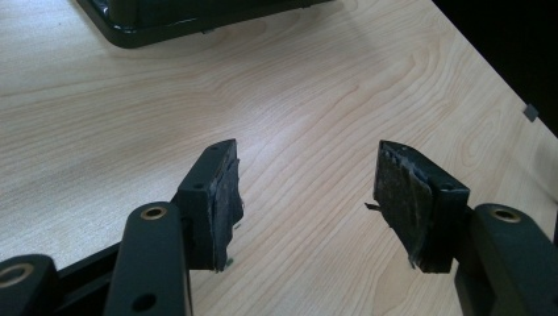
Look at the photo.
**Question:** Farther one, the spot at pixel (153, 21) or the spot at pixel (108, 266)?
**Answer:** spot at pixel (153, 21)

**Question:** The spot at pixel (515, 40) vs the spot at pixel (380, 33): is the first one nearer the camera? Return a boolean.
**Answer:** false

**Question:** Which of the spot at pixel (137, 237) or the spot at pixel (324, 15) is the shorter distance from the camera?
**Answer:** spot at pixel (137, 237)

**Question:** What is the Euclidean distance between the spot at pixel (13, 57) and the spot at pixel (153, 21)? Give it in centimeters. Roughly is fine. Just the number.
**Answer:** 8

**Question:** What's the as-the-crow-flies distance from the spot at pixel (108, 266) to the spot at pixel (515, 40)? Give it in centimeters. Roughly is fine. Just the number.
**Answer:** 73

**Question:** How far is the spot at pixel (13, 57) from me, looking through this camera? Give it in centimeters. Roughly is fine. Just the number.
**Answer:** 15

